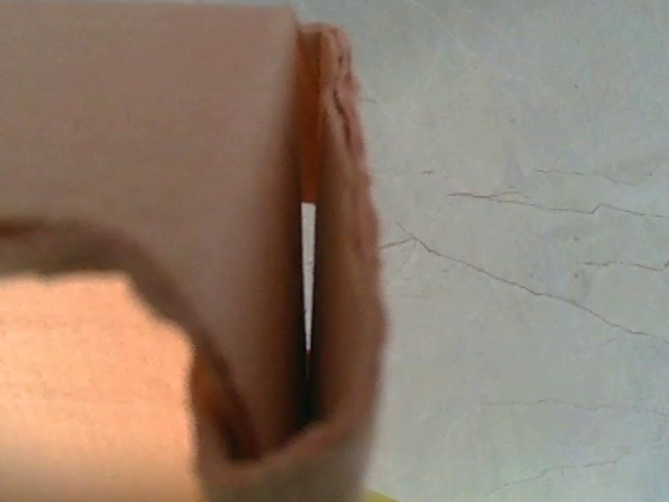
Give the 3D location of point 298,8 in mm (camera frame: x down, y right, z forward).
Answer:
(-56, -8, 149)

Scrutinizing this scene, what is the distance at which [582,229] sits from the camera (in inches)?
7.50

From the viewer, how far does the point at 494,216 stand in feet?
0.584

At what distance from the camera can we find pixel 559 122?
0.182 metres

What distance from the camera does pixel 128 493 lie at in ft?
0.300

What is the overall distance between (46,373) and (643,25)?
0.607ft

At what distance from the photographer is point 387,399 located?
0.567 ft

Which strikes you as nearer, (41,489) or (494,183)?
(41,489)

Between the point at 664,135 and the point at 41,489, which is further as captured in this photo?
the point at 664,135

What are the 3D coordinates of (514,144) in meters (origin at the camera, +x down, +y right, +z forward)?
(-0.029, 0.048, 0.177)

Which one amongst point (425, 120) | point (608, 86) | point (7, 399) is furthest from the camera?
point (608, 86)

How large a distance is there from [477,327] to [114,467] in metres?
0.118

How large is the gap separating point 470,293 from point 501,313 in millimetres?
12

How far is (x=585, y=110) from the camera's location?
18.5cm

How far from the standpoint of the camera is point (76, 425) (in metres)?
0.082

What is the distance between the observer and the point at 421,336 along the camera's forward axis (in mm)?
174

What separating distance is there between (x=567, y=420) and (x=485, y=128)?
0.094 meters
